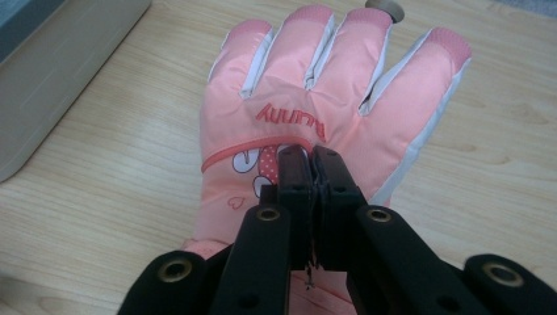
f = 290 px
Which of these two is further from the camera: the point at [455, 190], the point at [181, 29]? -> point at [181, 29]
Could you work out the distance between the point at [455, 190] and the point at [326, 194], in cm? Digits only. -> 22.2
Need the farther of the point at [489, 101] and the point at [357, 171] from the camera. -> point at [489, 101]
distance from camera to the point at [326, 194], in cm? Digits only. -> 8.1
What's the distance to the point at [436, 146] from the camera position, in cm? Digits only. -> 26.9
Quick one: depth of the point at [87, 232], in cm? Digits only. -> 20.3
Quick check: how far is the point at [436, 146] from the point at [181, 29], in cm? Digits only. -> 28.2
